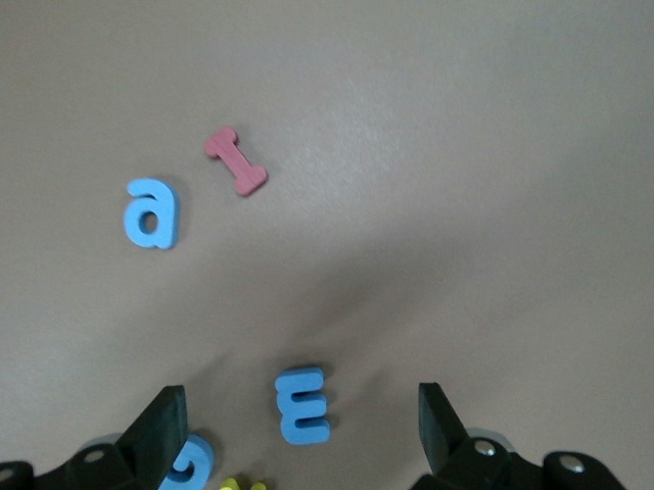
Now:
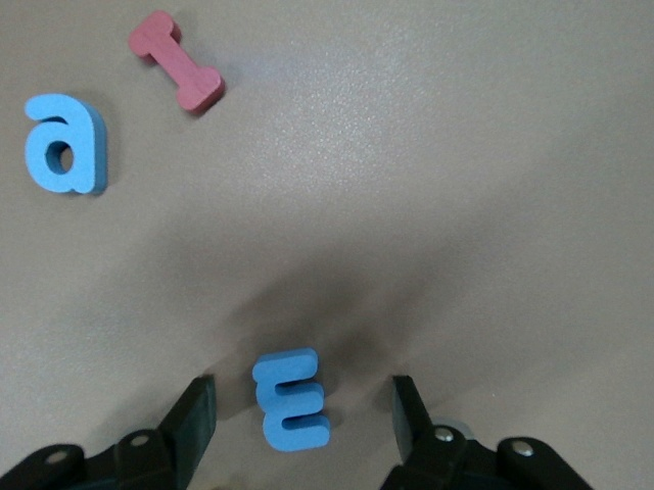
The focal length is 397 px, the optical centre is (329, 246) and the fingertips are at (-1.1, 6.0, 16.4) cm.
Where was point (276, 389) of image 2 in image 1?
[292, 397]
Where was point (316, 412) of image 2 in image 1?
[320, 416]
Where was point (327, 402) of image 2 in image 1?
[329, 408]
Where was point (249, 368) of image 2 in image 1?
[272, 380]
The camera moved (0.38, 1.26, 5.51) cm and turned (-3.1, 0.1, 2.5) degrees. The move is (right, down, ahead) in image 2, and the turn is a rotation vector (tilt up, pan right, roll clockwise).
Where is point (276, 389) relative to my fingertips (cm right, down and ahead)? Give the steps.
Match in image 1: (292, 397)
Lens distortion: small
Corrected for the turn = (292, 397) rotated by (3.1, -0.1, -2.5) degrees = (298, 374)
Parallax in x = 298 − 276 = 22 px
Pixels from centre = 298 − 329 = -31 px
Depth = (focal length × move right − pixels from centre × move ahead) ÷ parallax = (397 × 0.38 − (-31) × 5.51) ÷ 22 = (150.86 − (-170.81)) ÷ 22 = 321.67 ÷ 22 = 14.6 cm
Right of the camera = (x − centre x) × depth ÷ focal length = (276 − 329) × 14.6 ÷ 397 = -1.9 cm
Down from the camera = (y − centre y) × depth ÷ focal length = (389 − 246) × 14.6 ÷ 397 = 5.3 cm
From the fingertips = (right, down, depth) − fingertips = (-1.9, 5.3, 14.6) − (-1.1, 6.0, 16.4) = (-0.8, -0.7, -1.8) cm
If I closed now, would that point be between the fingertips? yes
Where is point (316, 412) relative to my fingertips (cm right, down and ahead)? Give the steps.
Match in image 1: (320, 416)
Lens distortion: small
Corrected for the turn = (320, 416) rotated by (3.1, -0.1, -2.5) degrees = (326, 391)
Parallax in y = 391 − 412 = -21 px
Pixels from centre = 391 − 246 = 145 px
Depth = (focal length × move down − pixels from centre × move ahead) ÷ parallax = (397 × 1.26 − 145 × 5.51) ÷ (-21) = (500.22 − 798.95) ÷ (-21) = -298.73 ÷ (-21) = 14.2 cm
Right of the camera = (x − centre x) × depth ÷ focal length = (316 − 329) × 14.2 ÷ 397 = -0.5 cm
Down from the camera = (y − centre y) × depth ÷ focal length = (412 − 246) × 14.2 ÷ 397 = 5.9 cm
From the fingertips = (right, down, depth) − fingertips = (-0.5, 5.9, 14.2) − (-1.1, 6.0, 16.4) = (0.6, -0.1, -2.2) cm
If I closed now, would that point be between the fingertips? yes
